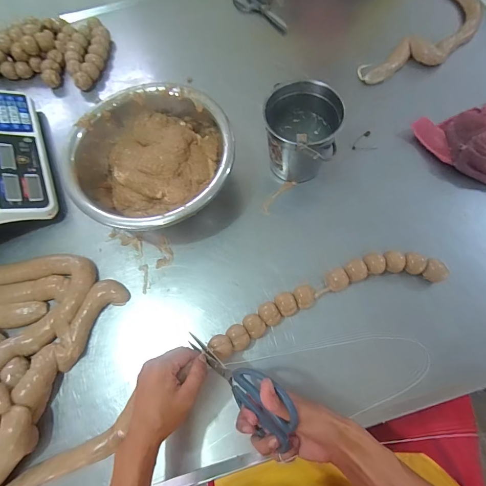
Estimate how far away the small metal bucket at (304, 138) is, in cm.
56.6
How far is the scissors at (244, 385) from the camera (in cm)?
38.8
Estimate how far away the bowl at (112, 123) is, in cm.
57.7
